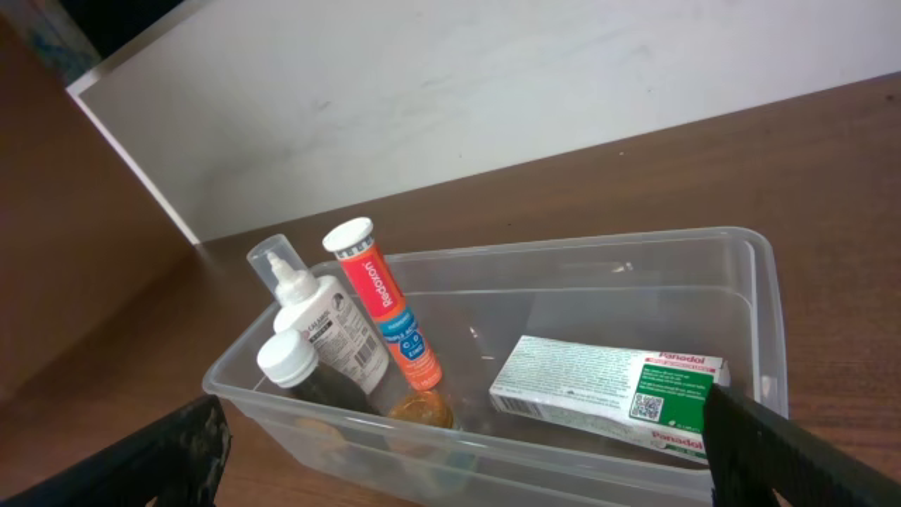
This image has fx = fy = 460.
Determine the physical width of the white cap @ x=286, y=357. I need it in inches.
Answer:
1.3 in.
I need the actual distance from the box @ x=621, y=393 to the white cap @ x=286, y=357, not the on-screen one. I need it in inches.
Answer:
7.3 in.
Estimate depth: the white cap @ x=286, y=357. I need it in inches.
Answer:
10.1 in.
